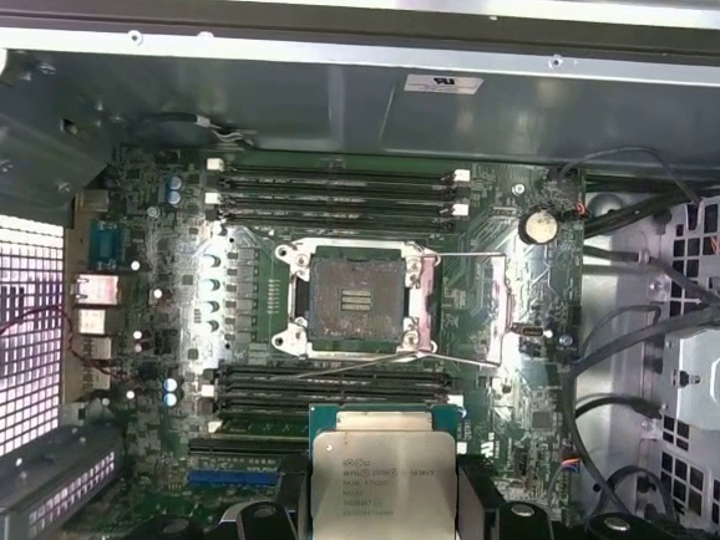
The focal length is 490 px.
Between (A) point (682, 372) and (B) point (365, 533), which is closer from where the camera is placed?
(B) point (365, 533)

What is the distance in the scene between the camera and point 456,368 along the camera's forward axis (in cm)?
31.4

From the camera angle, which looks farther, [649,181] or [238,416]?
[649,181]

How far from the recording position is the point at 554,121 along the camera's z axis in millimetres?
237

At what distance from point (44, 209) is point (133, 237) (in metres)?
0.061

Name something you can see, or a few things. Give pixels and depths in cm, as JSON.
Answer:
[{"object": "cpu", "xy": [383, 490], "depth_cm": 14.1}]

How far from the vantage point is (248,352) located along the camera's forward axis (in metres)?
0.310

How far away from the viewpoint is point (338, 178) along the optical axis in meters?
0.313

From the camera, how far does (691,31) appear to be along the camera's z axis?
0.168 m

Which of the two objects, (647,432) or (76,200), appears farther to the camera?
(647,432)

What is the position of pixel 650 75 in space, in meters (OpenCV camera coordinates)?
(0.099, -0.066, 0.169)

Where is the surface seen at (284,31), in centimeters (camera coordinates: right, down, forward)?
(-2.5, -7.9, 16.4)

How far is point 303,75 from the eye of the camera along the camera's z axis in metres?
0.199

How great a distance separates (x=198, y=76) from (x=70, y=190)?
102 millimetres

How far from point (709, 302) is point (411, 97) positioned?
0.211 metres

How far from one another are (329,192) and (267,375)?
12.2 cm

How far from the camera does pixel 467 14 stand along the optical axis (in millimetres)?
165

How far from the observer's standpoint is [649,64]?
0.168 m
